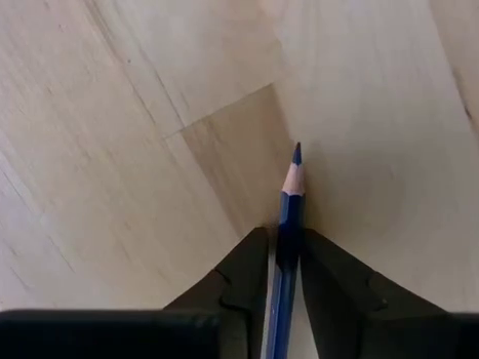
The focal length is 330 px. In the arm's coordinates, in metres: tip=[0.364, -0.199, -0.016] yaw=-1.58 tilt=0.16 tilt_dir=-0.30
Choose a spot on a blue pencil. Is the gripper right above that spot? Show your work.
Blue pencil: pixel (286, 222)
Spot straight below the gripper: (289, 245)
Error right in the image ≈ -0.002 m
Error up in the image ≈ 0.011 m
Image right, in the arm's axes = (cos(yaw), sin(yaw)) = (cos(-1.58), sin(-1.58)) = (-0.009, -1.000)
Image up, in the arm's axes = (-sin(yaw), cos(yaw)) = (1.000, -0.009)
Move = error right * image right + error up * image up = -0.002 * (-0.009, -1.000) + 0.011 * (1.000, -0.009) = (0.011, 0.002) m
New position = tip + move = (0.364, -0.199) + (0.011, 0.002) = (0.375, -0.197) m
Length of the move = sqrt(0.011^2 + 0.002^2) = 0.011 m
Lined up (within 0.02 m)? 0.011 < 0.02, so yes
